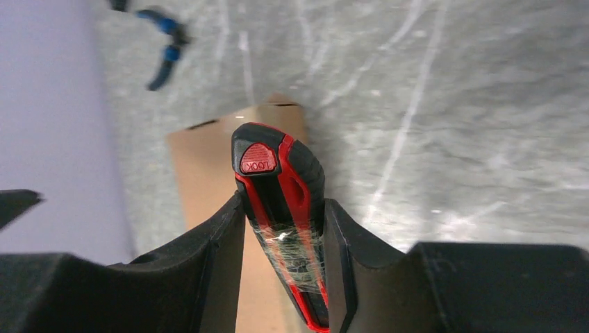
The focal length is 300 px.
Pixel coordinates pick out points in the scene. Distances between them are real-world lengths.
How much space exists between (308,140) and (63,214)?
636 millimetres

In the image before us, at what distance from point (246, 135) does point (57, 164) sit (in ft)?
2.339

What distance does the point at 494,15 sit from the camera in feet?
0.625

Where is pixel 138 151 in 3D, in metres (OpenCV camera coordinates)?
(-0.332, -0.028, 0.617)

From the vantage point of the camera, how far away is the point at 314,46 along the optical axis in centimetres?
28.5

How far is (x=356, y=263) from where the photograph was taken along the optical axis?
0.067 meters

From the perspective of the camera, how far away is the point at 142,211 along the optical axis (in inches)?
26.15

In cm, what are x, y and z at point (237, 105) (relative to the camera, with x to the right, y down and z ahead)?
(-7.9, -7.5, 37.7)

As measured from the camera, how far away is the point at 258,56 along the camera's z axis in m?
0.336

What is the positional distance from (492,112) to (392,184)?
0.093 meters

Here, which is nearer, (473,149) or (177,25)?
(473,149)

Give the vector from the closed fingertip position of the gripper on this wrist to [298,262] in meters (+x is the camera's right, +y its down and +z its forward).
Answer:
(0.005, 0.032, 0.007)

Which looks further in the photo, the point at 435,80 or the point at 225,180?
the point at 225,180

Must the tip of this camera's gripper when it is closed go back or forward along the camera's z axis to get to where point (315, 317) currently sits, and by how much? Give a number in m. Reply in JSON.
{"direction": "forward", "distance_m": 0.038}

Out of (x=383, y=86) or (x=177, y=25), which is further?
(x=177, y=25)

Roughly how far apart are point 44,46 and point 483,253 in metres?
0.836

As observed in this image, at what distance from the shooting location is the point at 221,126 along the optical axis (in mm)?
299

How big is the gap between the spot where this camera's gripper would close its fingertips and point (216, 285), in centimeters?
7.1

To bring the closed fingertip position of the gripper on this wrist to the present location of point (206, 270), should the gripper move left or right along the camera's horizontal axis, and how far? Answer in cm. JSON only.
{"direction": "left", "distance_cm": 1.8}

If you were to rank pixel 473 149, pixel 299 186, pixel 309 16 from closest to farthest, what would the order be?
1. pixel 299 186
2. pixel 473 149
3. pixel 309 16

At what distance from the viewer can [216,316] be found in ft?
0.272

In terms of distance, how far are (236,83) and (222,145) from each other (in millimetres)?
104

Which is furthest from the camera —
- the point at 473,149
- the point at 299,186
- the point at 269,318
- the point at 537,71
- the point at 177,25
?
the point at 177,25

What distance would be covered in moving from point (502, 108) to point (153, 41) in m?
0.501

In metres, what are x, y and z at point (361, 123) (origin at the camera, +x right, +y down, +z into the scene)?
(0.055, -0.037, 0.268)

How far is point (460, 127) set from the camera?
0.709 ft

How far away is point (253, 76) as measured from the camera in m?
0.347
